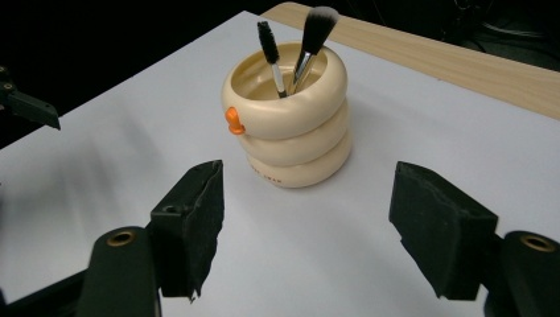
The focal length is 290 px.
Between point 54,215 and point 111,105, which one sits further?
point 111,105

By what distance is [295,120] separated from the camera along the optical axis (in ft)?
0.654

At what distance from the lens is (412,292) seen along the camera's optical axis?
0.631ft

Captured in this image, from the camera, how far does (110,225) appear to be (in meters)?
0.295

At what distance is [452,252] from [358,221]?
0.546 feet

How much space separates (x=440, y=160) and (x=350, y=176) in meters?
0.078

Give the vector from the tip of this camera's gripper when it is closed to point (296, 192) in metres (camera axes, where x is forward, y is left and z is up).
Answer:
(0.153, -0.007, -0.022)

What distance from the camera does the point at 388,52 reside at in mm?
406

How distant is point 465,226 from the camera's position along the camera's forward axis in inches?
2.63

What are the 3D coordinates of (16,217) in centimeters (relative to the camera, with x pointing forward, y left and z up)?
(33.9, 31.2, -6.9)

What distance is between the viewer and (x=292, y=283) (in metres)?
0.215

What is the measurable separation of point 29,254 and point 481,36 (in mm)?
1826

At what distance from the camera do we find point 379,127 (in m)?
0.290

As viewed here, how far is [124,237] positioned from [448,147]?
0.882ft

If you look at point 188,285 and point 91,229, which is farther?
point 91,229

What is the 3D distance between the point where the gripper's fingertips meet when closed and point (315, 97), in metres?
0.101

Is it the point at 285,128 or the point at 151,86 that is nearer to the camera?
the point at 285,128

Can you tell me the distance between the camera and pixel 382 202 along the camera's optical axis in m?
0.239

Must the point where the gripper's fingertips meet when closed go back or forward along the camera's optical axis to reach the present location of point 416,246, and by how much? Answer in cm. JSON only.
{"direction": "back", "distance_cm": 2.7}

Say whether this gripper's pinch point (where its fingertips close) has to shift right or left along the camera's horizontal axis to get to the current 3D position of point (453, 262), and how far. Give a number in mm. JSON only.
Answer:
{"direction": "right", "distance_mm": 34}

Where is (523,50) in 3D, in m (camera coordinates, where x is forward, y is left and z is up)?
(1.278, -1.099, 0.489)

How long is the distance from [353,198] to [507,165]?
0.127 metres

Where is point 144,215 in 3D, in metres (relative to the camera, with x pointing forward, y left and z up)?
(0.291, 0.137, -0.058)

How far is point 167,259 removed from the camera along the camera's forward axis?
0.070 meters

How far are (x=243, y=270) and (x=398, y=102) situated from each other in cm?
23.0

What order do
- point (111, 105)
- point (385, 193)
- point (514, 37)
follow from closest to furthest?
point (385, 193), point (111, 105), point (514, 37)

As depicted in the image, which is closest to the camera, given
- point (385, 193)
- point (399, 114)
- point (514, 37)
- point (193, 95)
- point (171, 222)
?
point (171, 222)
